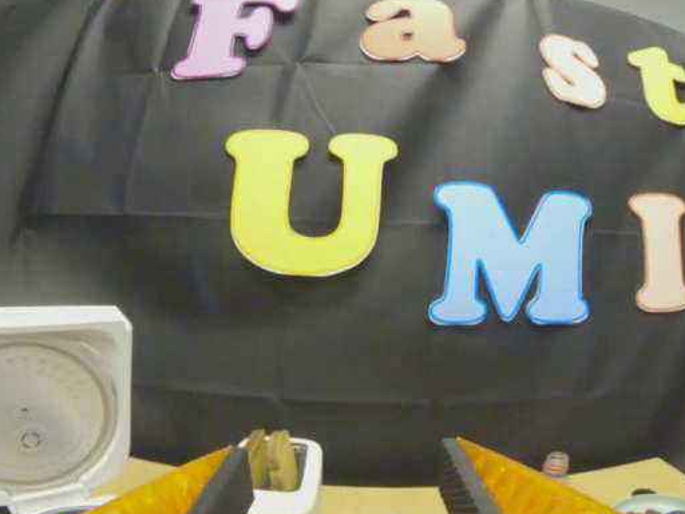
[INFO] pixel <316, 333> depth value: 89 centimeters
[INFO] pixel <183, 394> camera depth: 88 centimeters
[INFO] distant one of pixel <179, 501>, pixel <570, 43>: pixel <570, 43>
